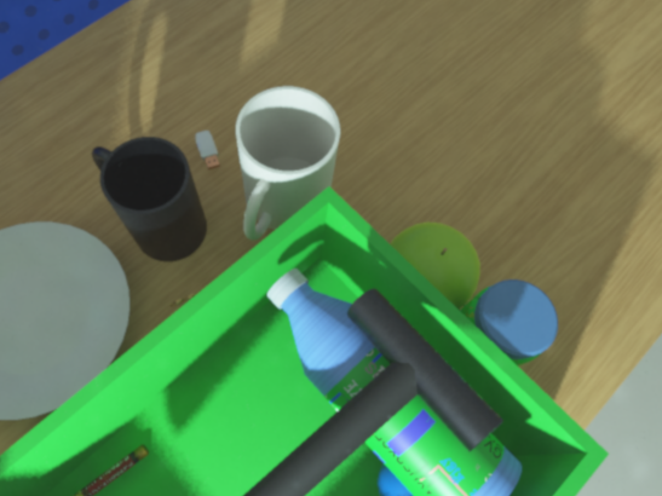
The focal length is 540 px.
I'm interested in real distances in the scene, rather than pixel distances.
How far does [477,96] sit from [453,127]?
0.05 meters

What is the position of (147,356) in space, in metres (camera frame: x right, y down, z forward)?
(-0.124, 0.073, 0.357)

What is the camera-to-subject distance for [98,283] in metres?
0.48

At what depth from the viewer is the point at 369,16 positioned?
0.64 m

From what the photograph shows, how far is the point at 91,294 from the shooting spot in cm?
47.9

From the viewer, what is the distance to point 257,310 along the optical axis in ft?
1.59

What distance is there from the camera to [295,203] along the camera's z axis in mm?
471

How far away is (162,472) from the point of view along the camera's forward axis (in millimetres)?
433

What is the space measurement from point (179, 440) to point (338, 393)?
0.545 feet

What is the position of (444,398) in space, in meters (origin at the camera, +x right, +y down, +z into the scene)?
(0.065, 0.087, 0.315)

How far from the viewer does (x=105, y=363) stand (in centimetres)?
44.7

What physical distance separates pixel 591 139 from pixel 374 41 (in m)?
0.26

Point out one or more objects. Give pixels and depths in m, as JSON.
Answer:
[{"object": "USB stick", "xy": [207, 149], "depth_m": 0.540}, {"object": "bottle", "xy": [413, 431], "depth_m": 0.346}]

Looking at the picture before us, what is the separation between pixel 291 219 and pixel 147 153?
0.15m

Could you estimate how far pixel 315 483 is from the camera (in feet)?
1.05
